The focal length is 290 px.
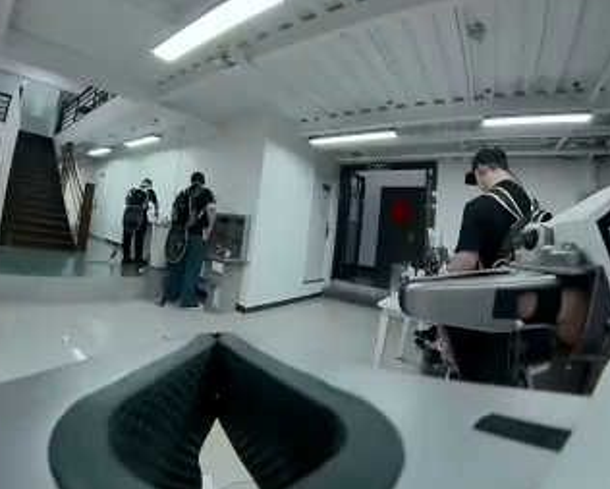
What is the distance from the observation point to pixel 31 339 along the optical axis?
164.8 cm

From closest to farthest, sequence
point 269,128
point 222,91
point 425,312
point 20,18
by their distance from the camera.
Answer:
point 425,312 → point 20,18 → point 222,91 → point 269,128

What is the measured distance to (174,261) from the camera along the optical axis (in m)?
3.428

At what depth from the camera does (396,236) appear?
5.816 m

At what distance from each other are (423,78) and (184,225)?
3244 mm

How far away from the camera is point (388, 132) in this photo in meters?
3.454

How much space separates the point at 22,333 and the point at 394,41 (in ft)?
13.544

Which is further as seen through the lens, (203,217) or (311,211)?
(311,211)

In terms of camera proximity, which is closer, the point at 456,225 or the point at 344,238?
the point at 456,225

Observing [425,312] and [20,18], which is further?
[20,18]

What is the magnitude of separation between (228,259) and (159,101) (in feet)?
7.449

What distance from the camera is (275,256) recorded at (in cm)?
429.5

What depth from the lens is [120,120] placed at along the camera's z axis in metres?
3.841

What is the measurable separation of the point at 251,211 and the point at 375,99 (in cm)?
216.2

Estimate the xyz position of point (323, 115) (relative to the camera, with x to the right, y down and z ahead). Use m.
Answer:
(0.337, -1.861, 4.073)

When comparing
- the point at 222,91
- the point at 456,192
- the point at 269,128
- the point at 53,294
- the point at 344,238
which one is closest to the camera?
the point at 53,294

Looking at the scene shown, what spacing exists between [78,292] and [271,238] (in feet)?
8.676

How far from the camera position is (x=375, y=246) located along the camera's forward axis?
596.2 cm

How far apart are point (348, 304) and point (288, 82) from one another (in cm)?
389.1

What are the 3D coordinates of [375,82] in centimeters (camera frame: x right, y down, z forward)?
(87.9, -176.8, 305.6)

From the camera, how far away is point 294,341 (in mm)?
3282

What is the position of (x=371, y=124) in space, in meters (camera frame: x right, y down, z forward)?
(0.963, -1.579, 3.851)

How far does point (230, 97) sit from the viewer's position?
349.8 cm
